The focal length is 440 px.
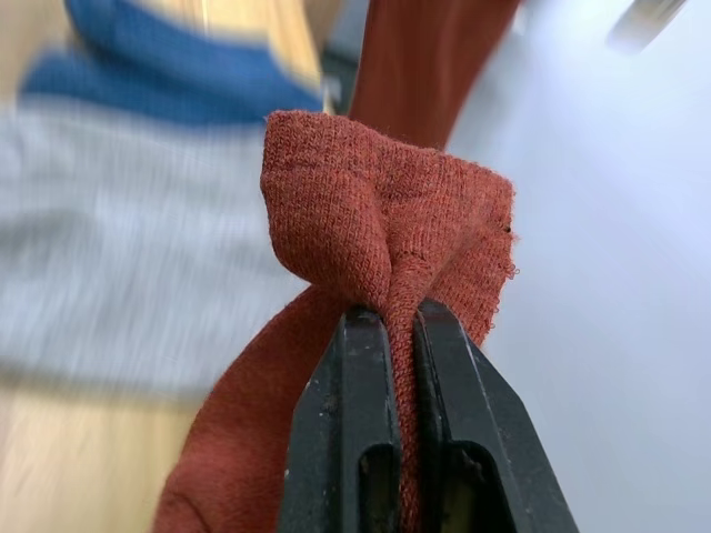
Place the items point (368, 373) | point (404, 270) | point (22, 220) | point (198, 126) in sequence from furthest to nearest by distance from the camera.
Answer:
point (198, 126) → point (22, 220) → point (404, 270) → point (368, 373)

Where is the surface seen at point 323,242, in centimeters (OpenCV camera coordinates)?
(-0.7, -0.4, 9.1)

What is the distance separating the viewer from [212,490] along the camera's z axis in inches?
3.51

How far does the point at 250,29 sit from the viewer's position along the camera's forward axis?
366 millimetres

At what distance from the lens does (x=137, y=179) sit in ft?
0.723

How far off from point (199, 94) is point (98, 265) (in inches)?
5.92

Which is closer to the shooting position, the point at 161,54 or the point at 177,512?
the point at 177,512

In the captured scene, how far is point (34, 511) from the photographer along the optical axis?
0.479 ft

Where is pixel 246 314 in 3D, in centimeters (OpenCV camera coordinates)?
(-5.4, 2.5, 21.6)

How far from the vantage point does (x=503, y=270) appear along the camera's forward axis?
120 millimetres

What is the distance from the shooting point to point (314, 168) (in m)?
0.101

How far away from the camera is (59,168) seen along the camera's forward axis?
20.3 centimetres

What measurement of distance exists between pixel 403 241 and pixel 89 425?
148 millimetres

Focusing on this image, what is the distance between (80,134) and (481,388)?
0.236 meters

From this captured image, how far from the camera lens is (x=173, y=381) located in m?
0.185

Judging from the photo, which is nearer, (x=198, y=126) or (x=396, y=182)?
(x=396, y=182)

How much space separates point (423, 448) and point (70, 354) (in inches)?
6.41

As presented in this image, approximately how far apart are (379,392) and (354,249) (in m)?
0.034

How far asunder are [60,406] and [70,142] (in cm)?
12.8

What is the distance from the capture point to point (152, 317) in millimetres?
191

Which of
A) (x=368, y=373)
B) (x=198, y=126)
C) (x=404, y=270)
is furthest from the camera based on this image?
(x=198, y=126)

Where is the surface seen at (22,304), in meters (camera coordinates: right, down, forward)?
(-0.133, 0.016, 0.172)

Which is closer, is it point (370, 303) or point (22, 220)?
point (370, 303)
